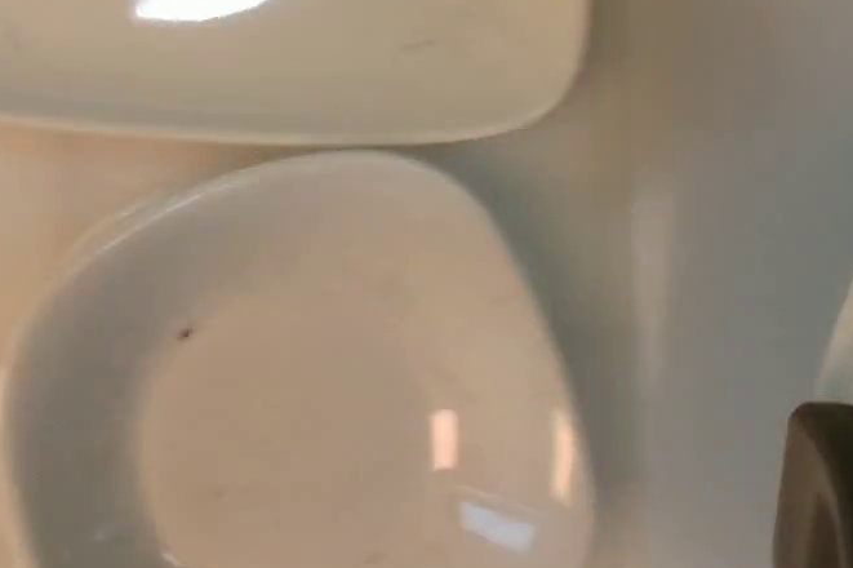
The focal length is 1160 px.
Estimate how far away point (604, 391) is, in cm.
31.7
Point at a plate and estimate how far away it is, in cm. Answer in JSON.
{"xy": [298, 457], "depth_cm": 25.5}
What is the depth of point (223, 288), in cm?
24.3
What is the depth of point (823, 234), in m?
0.265
